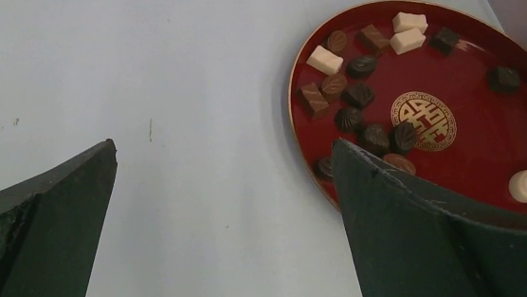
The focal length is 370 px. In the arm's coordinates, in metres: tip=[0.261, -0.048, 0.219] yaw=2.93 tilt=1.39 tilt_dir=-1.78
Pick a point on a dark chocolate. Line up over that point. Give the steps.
Dark chocolate: at (359, 95)
Spot straight below the gripper: (218, 239)
Error right in the picture ~ 0.149 m
Error up in the picture ~ 0.144 m
Picture right, in the arm's axes = (cos(yaw), sin(yaw)) = (cos(2.93), sin(2.93)) = (-0.978, 0.210)
Picture up, in the arm's axes = (-sin(yaw), cos(yaw)) = (-0.210, -0.978)
Move = error right * picture right + error up * picture up = 0.149 * (-0.978, 0.210) + 0.144 * (-0.210, -0.978) = (-0.176, -0.110) m
Goal = tip + move = (0.261, -0.048) + (-0.176, -0.110) = (0.085, -0.158) m
Length of the move = sqrt((-0.176)**2 + (-0.110)**2) = 0.208 m
Lined up before the move (within 0.02 m)? 0.208 >= 0.02, so no
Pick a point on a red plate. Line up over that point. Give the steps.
Red plate: at (433, 88)
Spot straight below the gripper: (218, 239)
Error right in the picture ~ 0.242 m
Error up in the picture ~ 0.161 m
Picture right, in the arm's axes = (cos(yaw), sin(yaw)) = (cos(2.93), sin(2.93)) = (-0.978, 0.210)
Picture up, in the arm's axes = (-sin(yaw), cos(yaw)) = (-0.210, -0.978)
Move = error right * picture right + error up * picture up = 0.242 * (-0.978, 0.210) + 0.161 * (-0.210, -0.978) = (-0.270, -0.107) m
Goal = tip + move = (0.261, -0.048) + (-0.270, -0.107) = (-0.009, -0.155) m
Length of the move = sqrt((-0.270)**2 + (-0.107)**2) = 0.290 m
Lined up before the move (within 0.02 m)? 0.290 >= 0.02, so no
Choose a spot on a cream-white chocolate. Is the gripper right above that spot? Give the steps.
Cream-white chocolate: at (406, 41)
Spot straight below the gripper: (218, 239)
Error right in the picture ~ 0.215 m
Error up in the picture ~ 0.216 m
Picture right, in the arm's axes = (cos(yaw), sin(yaw)) = (cos(2.93), sin(2.93)) = (-0.978, 0.210)
Picture up, in the arm's axes = (-sin(yaw), cos(yaw)) = (-0.210, -0.978)
Move = error right * picture right + error up * picture up = 0.215 * (-0.978, 0.210) + 0.216 * (-0.210, -0.978) = (-0.256, -0.166) m
Goal = tip + move = (0.261, -0.048) + (-0.256, -0.166) = (0.005, -0.214) m
Length of the move = sqrt((-0.256)**2 + (-0.166)**2) = 0.305 m
Lined up (within 0.02 m)? 0.305 >= 0.02, so no
